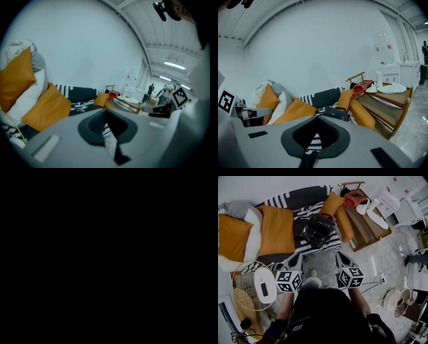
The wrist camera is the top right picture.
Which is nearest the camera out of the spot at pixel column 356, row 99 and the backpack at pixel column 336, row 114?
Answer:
backpack at pixel column 336, row 114
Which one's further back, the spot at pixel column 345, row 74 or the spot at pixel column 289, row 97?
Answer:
spot at pixel column 345, row 74
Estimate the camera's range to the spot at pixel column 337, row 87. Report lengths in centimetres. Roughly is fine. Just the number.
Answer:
91
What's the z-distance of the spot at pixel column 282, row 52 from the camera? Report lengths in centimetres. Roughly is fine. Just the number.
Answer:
80
